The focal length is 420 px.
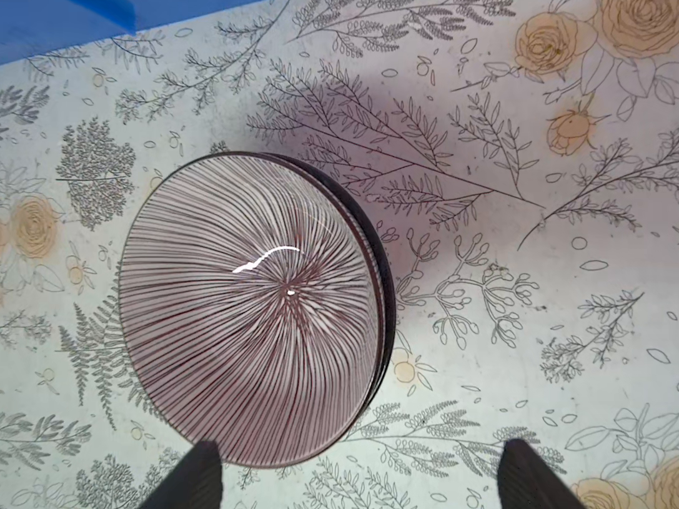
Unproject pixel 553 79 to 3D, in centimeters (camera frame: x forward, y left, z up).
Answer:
(18.4, -9.9, 7.6)

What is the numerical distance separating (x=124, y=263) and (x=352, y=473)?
0.153m

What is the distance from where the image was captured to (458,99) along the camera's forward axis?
198 millimetres

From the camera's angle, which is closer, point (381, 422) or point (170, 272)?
point (170, 272)

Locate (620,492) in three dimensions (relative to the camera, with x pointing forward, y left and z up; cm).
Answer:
(19.4, -13.0, -10.2)

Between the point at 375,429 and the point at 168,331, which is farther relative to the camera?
the point at 375,429

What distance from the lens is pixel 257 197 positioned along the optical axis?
0.186 m

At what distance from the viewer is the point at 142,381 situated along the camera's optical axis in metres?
0.181

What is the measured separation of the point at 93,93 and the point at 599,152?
0.284 metres

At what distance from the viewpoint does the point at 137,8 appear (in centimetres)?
21.9

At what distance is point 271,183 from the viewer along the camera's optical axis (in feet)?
0.585

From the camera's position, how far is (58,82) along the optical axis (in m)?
0.269

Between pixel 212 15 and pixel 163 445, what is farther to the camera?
pixel 163 445

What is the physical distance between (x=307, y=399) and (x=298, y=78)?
5.93 inches

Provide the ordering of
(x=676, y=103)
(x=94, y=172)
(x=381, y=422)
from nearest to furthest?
(x=676, y=103) < (x=381, y=422) < (x=94, y=172)

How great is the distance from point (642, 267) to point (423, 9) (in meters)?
0.152

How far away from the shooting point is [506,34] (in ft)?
0.619

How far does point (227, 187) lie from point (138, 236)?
0.130 ft

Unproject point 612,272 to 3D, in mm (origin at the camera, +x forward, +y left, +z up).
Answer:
(185, -124, -7)

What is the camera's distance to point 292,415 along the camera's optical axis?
18.3cm

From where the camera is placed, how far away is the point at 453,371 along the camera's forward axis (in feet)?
0.693

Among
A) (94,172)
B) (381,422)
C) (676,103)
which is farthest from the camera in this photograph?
(94,172)

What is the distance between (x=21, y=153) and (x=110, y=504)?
8.62 inches
